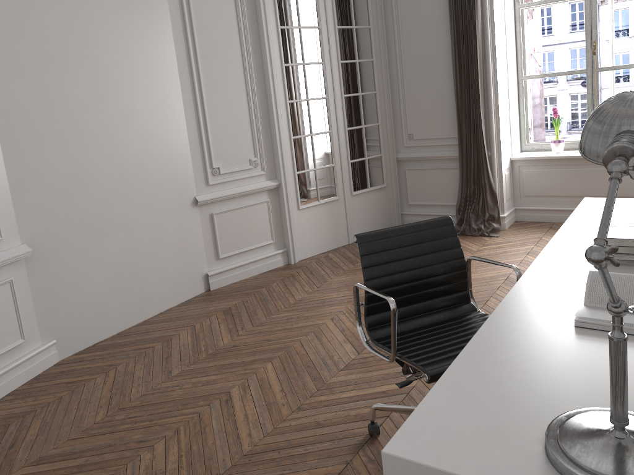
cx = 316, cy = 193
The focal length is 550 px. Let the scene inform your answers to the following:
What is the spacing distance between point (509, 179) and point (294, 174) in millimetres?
2262

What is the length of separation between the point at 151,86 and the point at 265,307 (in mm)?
1888

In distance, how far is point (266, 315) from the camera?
3.98 m

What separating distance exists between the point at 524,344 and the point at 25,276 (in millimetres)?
3017

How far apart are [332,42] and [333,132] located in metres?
0.86

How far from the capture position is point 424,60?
18.7 feet

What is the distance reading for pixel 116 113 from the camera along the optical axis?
3917mm

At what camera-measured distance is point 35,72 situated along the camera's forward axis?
3.44 meters

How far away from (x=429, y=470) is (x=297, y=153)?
13.7ft

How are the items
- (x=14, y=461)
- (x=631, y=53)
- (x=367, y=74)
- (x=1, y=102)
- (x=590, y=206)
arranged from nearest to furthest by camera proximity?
(x=14, y=461)
(x=590, y=206)
(x=1, y=102)
(x=367, y=74)
(x=631, y=53)

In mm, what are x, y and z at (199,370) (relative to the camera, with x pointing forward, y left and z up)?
(3240, 698, -1049)

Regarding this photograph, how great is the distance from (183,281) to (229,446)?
6.99ft

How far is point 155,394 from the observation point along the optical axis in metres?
3.01

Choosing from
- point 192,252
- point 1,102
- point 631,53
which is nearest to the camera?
point 1,102

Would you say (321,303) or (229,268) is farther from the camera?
(229,268)

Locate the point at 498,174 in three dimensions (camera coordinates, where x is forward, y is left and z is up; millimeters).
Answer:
(5476, -1818, 190)

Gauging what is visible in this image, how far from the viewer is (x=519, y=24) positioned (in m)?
5.72

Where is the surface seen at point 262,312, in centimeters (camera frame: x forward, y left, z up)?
(403, 40, -88)

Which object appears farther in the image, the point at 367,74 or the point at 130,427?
the point at 367,74

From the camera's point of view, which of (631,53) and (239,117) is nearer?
(239,117)

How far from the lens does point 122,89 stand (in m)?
3.96

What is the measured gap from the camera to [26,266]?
3398 mm

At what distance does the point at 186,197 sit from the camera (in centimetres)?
446
